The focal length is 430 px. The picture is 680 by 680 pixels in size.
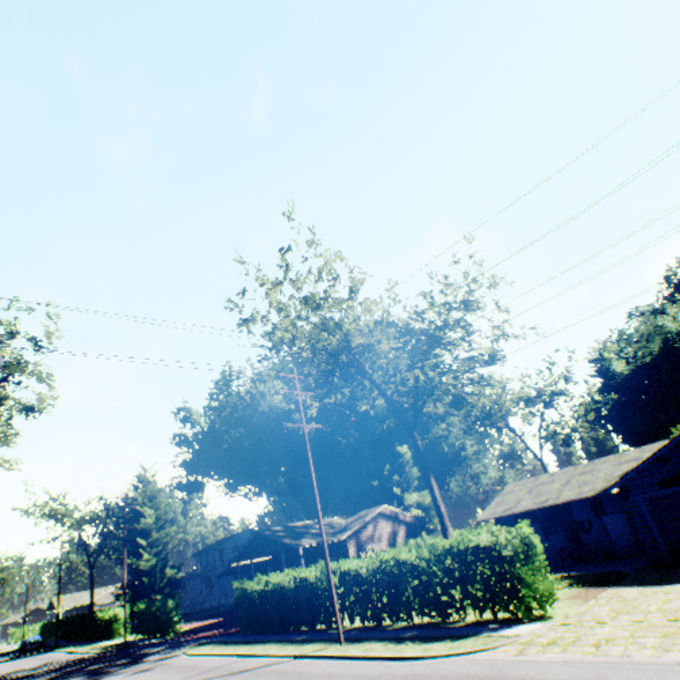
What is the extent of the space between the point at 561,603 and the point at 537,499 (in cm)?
1345

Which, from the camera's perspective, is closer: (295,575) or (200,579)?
(295,575)

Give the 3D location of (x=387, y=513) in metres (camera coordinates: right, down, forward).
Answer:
(4.51, 16.98, 40.97)

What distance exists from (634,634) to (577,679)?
300 centimetres

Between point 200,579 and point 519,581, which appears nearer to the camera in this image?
point 519,581

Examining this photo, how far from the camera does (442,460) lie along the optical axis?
67.4 m

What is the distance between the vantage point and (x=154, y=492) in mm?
53569

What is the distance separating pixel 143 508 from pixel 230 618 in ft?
66.7

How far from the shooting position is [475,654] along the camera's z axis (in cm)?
1157

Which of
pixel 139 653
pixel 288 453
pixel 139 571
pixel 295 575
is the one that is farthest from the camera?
pixel 288 453

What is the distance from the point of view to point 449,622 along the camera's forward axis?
1656cm

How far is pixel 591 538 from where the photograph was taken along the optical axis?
2564 cm

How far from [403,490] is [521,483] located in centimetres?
2784

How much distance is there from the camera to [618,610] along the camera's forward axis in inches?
518

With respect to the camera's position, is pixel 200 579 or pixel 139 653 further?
pixel 200 579

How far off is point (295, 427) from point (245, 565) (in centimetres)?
1785

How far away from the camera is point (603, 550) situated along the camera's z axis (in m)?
25.1

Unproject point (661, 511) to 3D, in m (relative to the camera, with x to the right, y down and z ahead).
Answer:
(14.61, 7.96, 19.57)

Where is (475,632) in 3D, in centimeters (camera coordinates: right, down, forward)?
(441, 966, 1376)

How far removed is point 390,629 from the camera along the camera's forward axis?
1714cm

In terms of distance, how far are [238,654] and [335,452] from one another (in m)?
41.9

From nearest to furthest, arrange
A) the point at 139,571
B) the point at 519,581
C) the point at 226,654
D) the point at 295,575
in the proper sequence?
the point at 519,581 < the point at 226,654 < the point at 295,575 < the point at 139,571

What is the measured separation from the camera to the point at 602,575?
19799 mm
